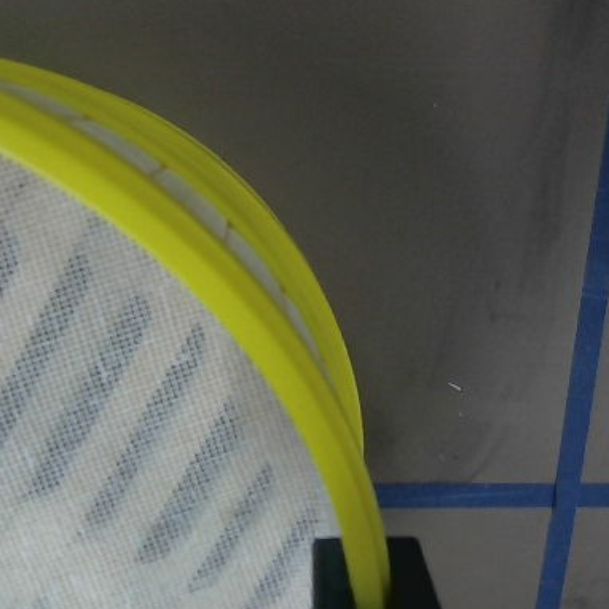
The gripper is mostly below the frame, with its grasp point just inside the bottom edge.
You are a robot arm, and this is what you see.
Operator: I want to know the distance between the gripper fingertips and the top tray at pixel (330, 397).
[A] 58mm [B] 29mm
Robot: [A]
